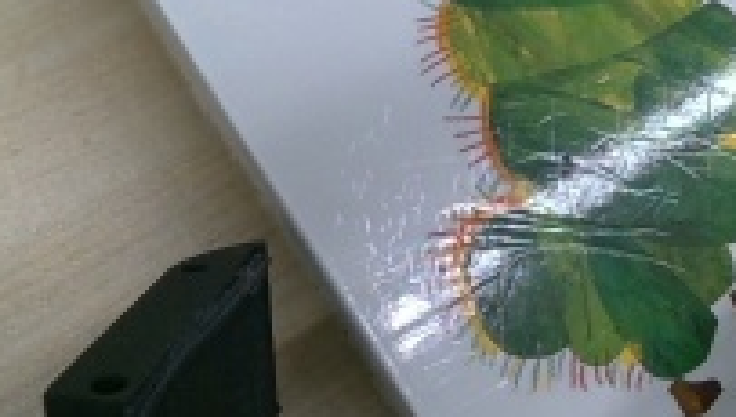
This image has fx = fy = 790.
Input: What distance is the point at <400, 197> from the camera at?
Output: The depth is 8.7 centimetres.
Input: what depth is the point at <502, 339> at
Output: Roughly 9.6 centimetres.
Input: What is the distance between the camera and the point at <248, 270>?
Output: 8.7 centimetres or so.
